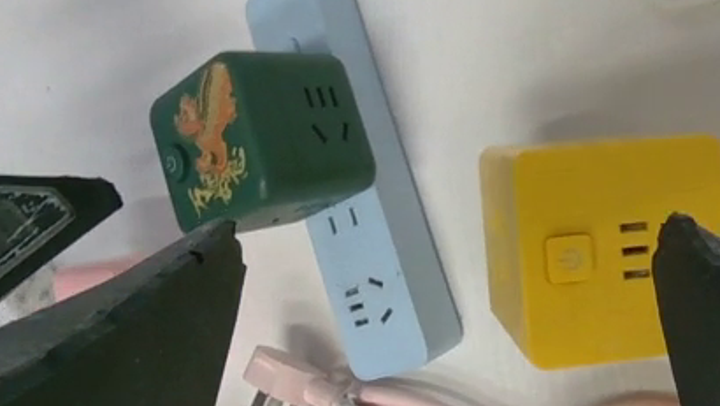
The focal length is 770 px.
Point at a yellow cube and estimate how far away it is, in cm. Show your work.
Pixel: (580, 199)
Edge pixels: (600, 143), (615, 360)
Apparent size = √((615 - 600)² + (360 - 143)²) = 218 px
Physical size ≈ 6.0 cm
Distance from the camera = focal length × physical size / apparent size = 770 × 6.0 / 218 = 21.2 cm
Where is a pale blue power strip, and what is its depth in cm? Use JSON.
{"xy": [394, 306], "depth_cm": 30.1}
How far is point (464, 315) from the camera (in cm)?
31.8
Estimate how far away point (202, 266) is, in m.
0.126
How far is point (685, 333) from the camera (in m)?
0.130
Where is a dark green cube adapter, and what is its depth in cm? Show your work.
Pixel: (259, 130)
Edge pixels: (162, 163), (357, 110)
Apparent size = √((357 - 162)² + (163 - 110)²) = 202 px
Physical size ≈ 7.4 cm
Distance from the camera = focal length × physical size / apparent size = 770 × 7.4 / 202 = 28.2 cm
